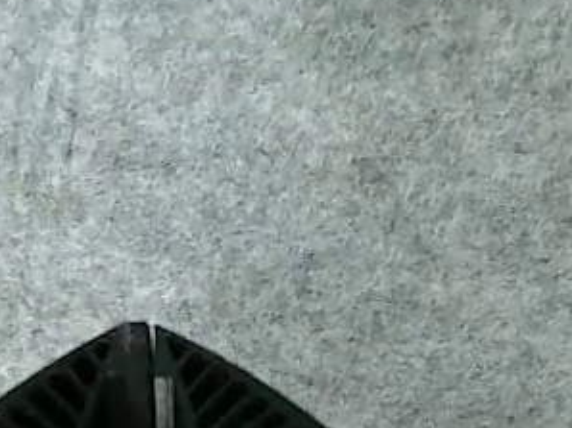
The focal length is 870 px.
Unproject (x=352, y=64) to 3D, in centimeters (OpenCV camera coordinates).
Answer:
(1.4, -3.3, 19.4)

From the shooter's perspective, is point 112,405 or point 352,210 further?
point 352,210

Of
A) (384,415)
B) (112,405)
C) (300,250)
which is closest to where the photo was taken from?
(112,405)

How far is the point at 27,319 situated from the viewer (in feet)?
0.721

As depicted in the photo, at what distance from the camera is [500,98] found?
0.665 feet

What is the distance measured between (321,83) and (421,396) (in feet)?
0.331

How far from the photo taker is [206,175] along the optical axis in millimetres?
204

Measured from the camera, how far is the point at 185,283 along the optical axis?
21.9 cm

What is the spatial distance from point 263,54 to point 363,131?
0.030 metres

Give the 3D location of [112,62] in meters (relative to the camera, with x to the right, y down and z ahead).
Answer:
(-0.038, -0.033, 0.186)

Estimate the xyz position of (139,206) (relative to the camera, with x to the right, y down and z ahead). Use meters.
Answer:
(-0.035, -0.002, 0.206)

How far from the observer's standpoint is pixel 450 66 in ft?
0.646

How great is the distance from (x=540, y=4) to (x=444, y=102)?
28 millimetres

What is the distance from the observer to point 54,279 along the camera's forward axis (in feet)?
0.702

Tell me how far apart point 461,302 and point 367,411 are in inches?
1.71

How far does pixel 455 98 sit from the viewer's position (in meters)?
0.201

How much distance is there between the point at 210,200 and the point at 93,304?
0.140ft

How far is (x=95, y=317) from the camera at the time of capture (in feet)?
0.727

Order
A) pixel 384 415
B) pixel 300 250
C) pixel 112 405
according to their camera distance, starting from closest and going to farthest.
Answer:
pixel 112 405 → pixel 300 250 → pixel 384 415

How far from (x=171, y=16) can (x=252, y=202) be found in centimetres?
5.0

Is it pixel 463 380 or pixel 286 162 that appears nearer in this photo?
pixel 286 162

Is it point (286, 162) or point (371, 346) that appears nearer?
point (286, 162)

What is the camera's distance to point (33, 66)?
18.4 cm
